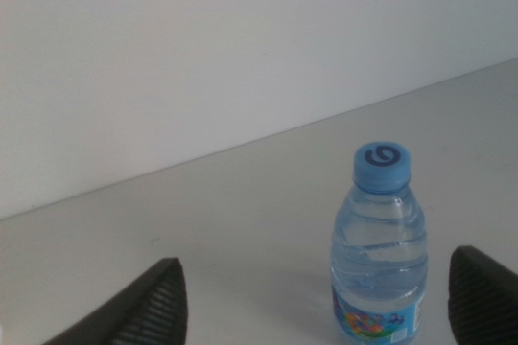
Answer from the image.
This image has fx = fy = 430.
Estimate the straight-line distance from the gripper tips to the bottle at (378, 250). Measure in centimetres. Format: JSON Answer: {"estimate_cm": 14.9}
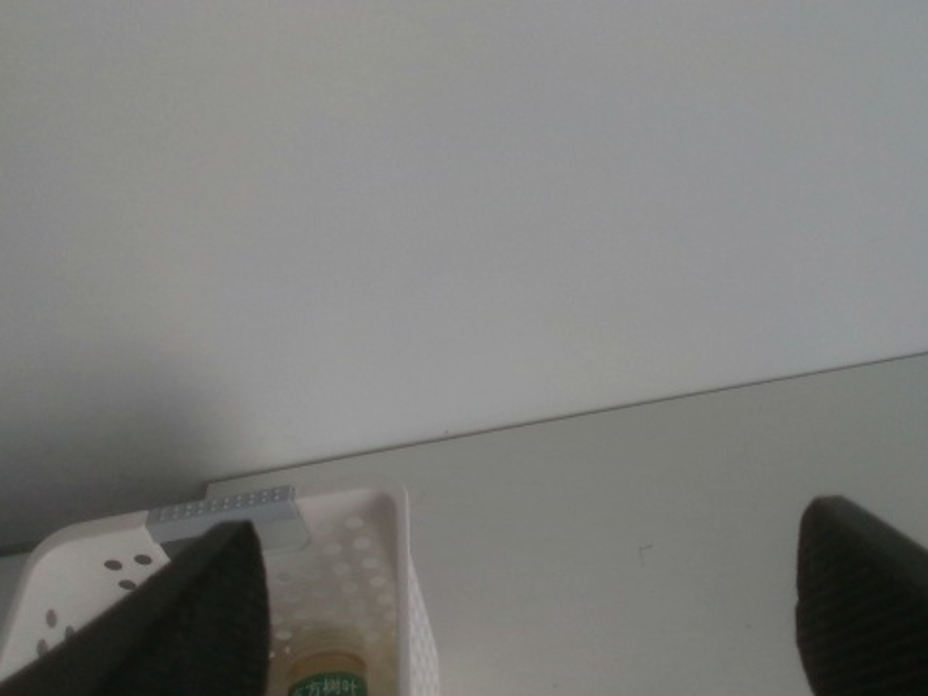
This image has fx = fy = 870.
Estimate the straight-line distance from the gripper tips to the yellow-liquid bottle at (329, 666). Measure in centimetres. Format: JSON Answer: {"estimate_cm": 39.4}
